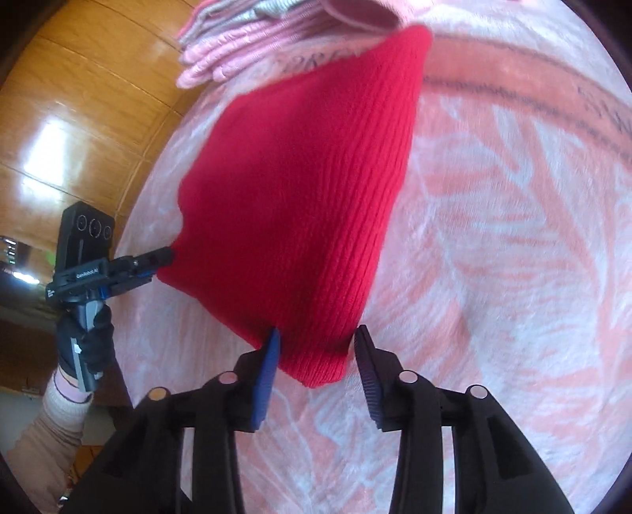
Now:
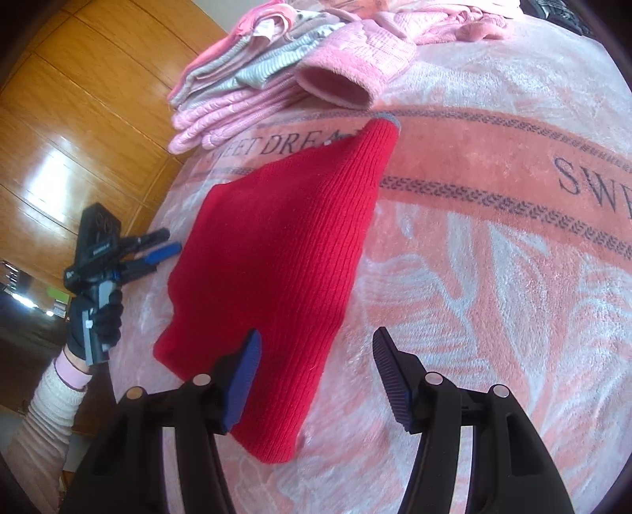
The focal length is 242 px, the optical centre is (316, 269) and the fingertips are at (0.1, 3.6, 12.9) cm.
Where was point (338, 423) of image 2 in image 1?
[403, 316]
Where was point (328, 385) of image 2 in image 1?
[387, 268]
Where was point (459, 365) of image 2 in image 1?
[533, 237]
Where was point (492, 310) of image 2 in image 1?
[550, 186]
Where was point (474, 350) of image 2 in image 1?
[544, 221]
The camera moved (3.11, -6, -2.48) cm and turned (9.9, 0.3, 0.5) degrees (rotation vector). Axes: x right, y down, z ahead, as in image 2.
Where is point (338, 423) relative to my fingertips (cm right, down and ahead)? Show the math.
Same point in image 1: (403, 316)
Lens distortion: large, but it mostly cancels out here
Corrected for the turn = (403, 316) rotated by (-9.9, -0.3, -0.5) degrees = (407, 360)
Shift in x = 407 - 338 = 69 px
Pixels from centre = 407 - 316 = 91 px
Depth = (focal length × move right - pixels from centre × move ahead) / shift = (242 × 3.11 - 91 × (-2.48)) / 69 = (752.62 - (-225.68)) / 69 = 978.3 / 69 = 14.2 cm
Right of the camera ≈ 1.6 cm
Down from the camera ≈ 10.6 cm
From the fingertips = (right, down, depth) - fingertips = (1.6, 10.6, 14.2) - (0.1, 3.6, 12.9) = (1.5, 7.0, 1.3) cm
Between the fingers? no
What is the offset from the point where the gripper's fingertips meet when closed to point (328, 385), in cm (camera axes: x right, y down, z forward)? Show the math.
Same point in image 1: (387, 268)
Lens distortion: too large to triangulate
Estimated depth ≈ 15.5 cm
Right of the camera ≈ 0.9 cm
Down from the camera ≈ 8.1 cm
From the fingertips = (right, down, depth) - fingertips = (0.9, 8.1, 15.5) - (0.1, 3.6, 12.9) = (0.8, 4.5, 2.6) cm
Between the fingers? no
